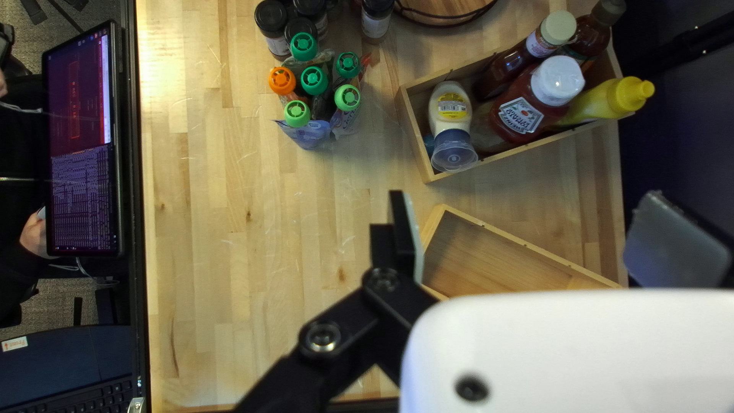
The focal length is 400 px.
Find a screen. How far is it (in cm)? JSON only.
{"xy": [84, 146], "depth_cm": 64.6}
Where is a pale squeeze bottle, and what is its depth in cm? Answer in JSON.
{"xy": [451, 115], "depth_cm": 56.6}
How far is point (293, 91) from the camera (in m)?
0.50
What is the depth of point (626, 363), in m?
0.07
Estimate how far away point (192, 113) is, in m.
0.63
